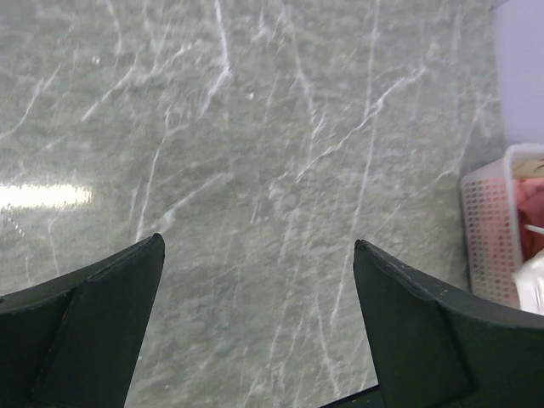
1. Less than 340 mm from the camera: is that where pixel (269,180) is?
no
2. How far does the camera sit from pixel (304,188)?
Its depth is about 454 mm.
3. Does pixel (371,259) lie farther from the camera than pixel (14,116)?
no
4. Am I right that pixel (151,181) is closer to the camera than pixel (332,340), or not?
yes
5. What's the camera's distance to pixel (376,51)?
542 mm.
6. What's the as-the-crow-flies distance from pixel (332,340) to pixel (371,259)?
About 375 mm apart.
